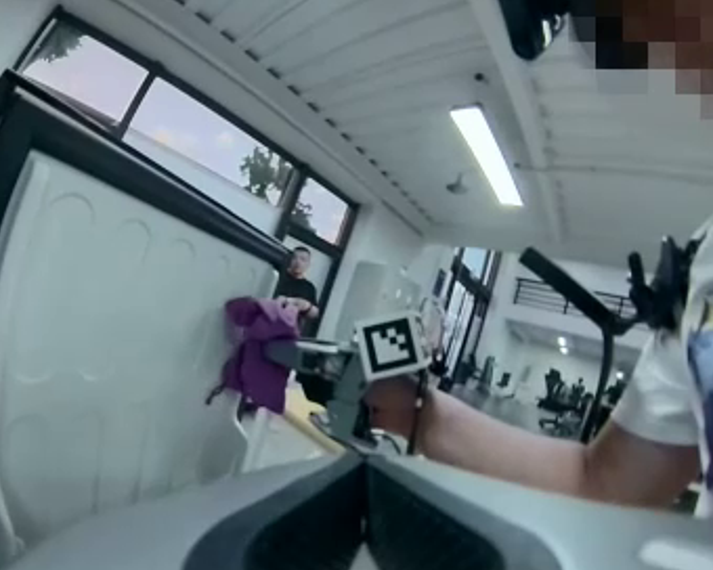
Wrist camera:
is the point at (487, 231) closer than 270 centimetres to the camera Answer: nope
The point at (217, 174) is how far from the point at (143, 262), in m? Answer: About 2.551 metres apart.
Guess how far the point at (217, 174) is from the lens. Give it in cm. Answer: The depth is 240.9 centimetres.
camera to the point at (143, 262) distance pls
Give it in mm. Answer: The point at (143, 262) sits about 221 millimetres away.
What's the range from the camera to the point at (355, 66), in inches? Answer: The camera is 75.1 inches from the point at (355, 66).
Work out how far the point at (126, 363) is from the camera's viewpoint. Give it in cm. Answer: Maybe 21.8 centimetres.
